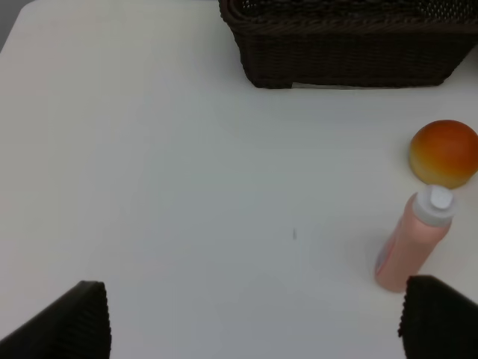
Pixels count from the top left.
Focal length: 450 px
The distance between the lens and the pink bottle is 32cm.
The breadth of the pink bottle is about 3cm.
